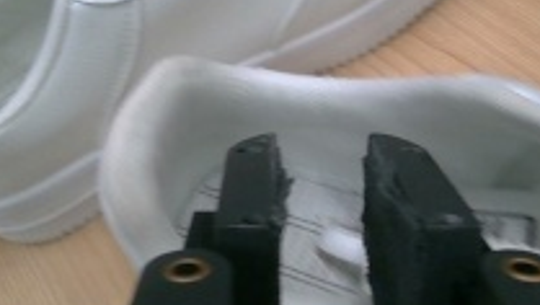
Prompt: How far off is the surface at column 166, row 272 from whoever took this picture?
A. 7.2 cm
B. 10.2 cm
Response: A

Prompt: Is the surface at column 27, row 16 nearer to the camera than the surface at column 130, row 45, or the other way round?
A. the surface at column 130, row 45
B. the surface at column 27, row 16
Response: A

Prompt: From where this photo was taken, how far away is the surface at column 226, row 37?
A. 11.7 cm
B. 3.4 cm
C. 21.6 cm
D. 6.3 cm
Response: C

